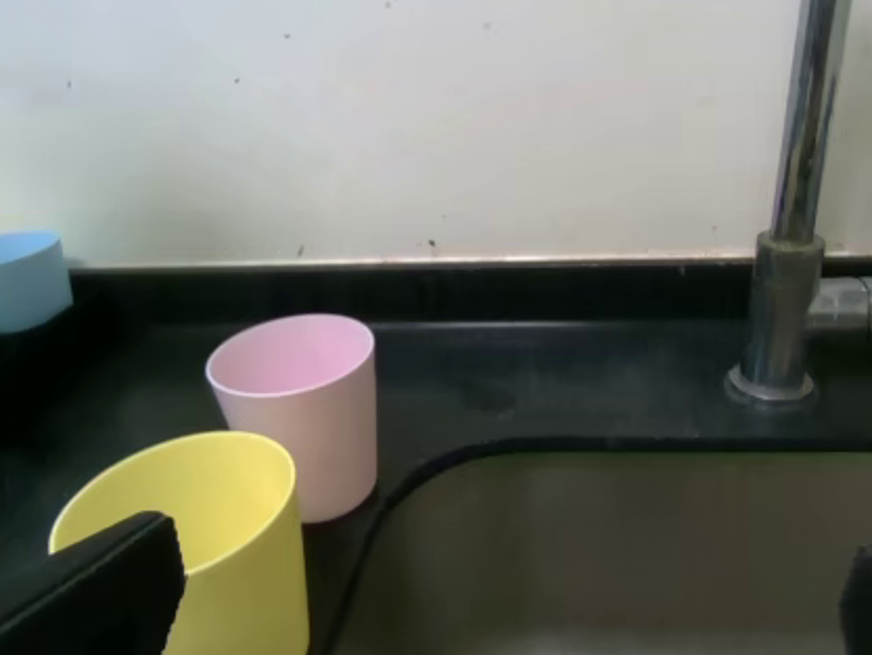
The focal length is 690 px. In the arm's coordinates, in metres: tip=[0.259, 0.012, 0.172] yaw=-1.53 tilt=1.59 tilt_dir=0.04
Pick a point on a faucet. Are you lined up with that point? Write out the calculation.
Faucet: at (797, 172)
Going straight down, the gripper lands: below the picture
Gap right in the picture ≈ 0.148 m
Gap up in the picture ≈ 0.303 m
Picture right, in the arm's axes = (cos(yaw), sin(yaw)) = (cos(-1.53), sin(-1.53)) = (0.041, -0.999)
Picture up, in the arm's axes = (-sin(yaw), cos(yaw)) = (0.999, 0.041)
Move = gap right × picture right + gap up × picture up = 0.148 × (0.041, -0.999) + 0.303 × (0.999, 0.041) = (0.309, -0.135) m
Goal = tip + move = (0.259, 0.012) + (0.309, -0.135) = (0.568, -0.123) m
Distance to move = √(0.309² + (-0.135)²) = 0.337 m
Lined up (within 0.02 m)? 0.337 ≥ 0.02, so no
